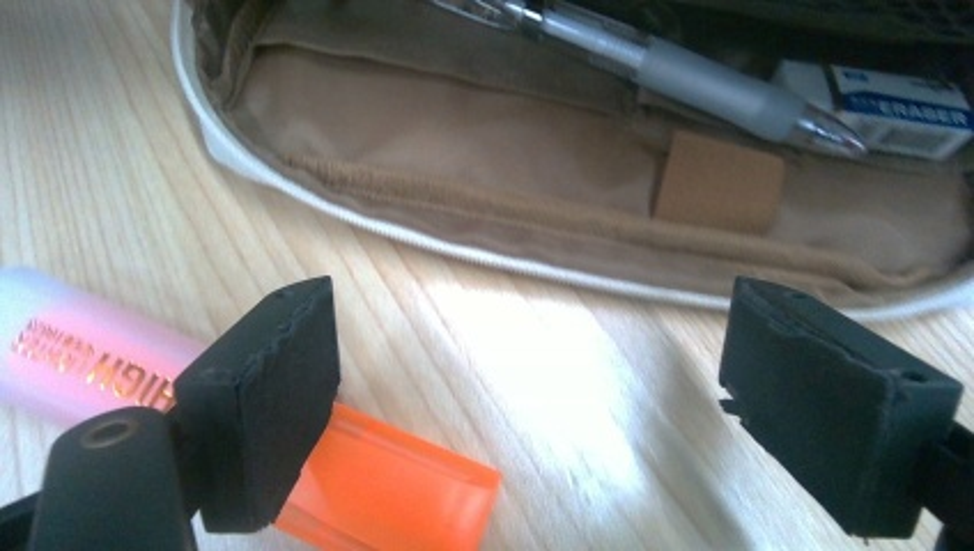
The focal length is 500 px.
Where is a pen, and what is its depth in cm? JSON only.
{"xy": [678, 74], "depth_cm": 12.5}
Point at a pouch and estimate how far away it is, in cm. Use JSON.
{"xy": [430, 122], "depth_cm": 13.2}
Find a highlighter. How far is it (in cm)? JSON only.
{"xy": [387, 492], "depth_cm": 9.1}
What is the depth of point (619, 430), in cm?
10.4
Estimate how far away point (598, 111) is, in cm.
13.4
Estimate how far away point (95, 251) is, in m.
0.122
